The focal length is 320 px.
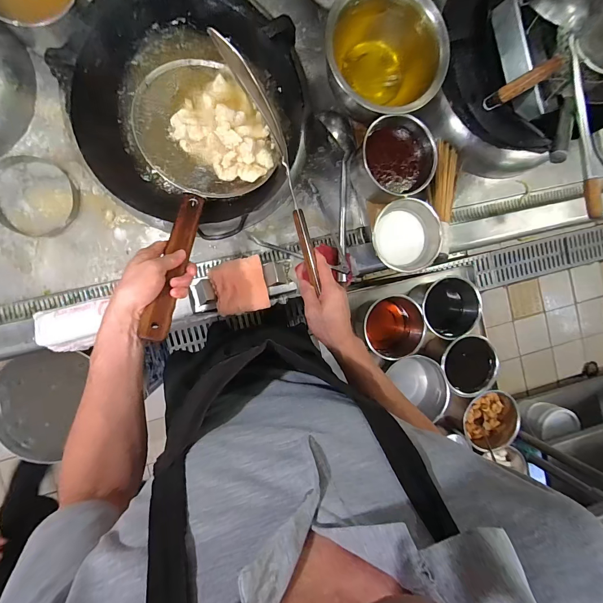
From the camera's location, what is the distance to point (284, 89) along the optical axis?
2.249 feet

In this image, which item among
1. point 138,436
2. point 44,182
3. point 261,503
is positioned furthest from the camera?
point 44,182

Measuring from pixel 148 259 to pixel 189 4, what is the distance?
544 mm

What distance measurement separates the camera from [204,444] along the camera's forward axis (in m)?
0.306

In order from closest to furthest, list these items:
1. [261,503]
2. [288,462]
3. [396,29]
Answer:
1. [261,503]
2. [288,462]
3. [396,29]

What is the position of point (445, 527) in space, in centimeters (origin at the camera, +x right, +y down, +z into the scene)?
(9.7, 15.2, 21.4)

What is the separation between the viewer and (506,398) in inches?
32.19

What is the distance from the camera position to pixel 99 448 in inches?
15.49

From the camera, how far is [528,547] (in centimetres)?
20.9

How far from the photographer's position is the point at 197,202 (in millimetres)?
616

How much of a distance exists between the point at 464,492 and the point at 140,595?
0.233 m

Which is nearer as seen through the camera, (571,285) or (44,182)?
(44,182)

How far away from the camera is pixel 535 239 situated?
166.9 centimetres

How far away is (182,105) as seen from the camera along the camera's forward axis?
2.193 ft

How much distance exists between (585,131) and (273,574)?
3.167ft

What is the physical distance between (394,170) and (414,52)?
239mm

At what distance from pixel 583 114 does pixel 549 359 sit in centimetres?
144.9

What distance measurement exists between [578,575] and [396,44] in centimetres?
89.5

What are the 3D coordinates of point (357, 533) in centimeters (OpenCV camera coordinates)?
(3.5, 14.6, 19.9)

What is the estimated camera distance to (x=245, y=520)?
0.761 feet

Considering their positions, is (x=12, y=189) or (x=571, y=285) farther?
(x=571, y=285)

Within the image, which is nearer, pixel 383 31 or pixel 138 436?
pixel 138 436

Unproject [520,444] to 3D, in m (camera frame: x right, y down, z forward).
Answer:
(0.840, 0.548, 1.220)
